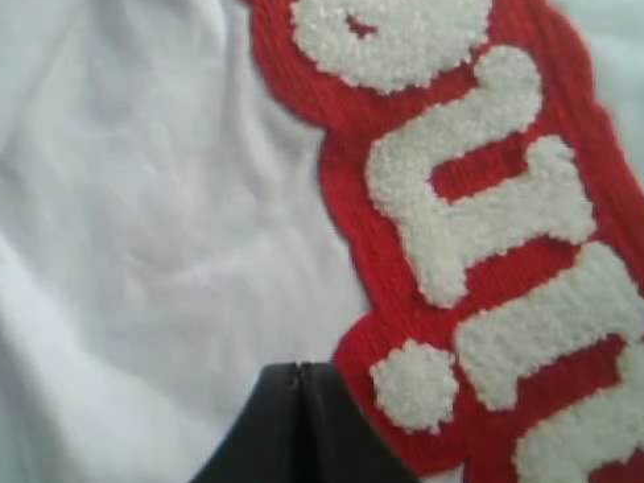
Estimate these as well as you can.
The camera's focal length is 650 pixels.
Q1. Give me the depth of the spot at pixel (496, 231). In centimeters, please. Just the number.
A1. 16.5

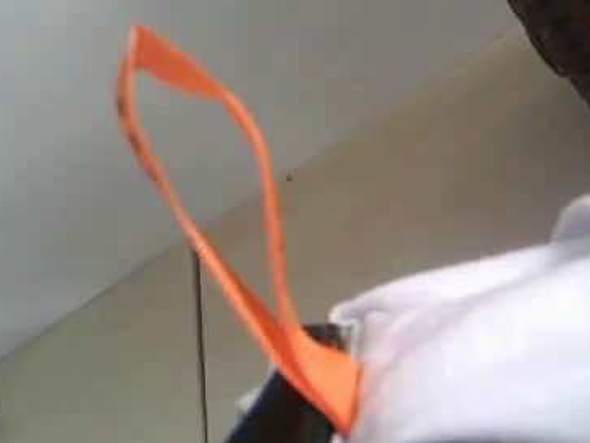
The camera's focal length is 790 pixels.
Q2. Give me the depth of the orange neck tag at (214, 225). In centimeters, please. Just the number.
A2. 80.8

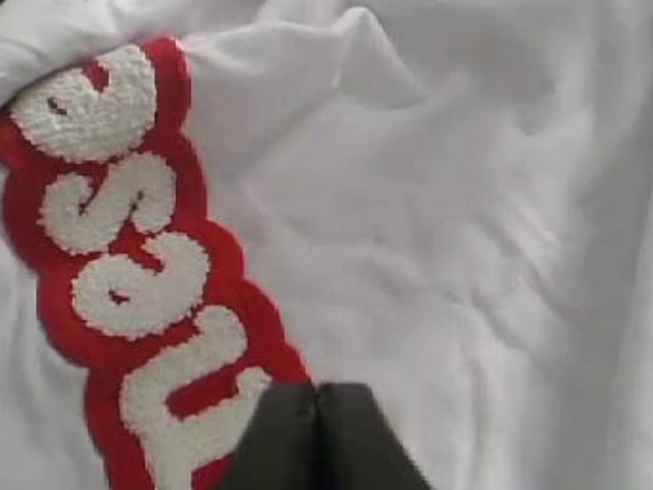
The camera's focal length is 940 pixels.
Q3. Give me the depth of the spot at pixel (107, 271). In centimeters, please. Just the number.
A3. 27.6

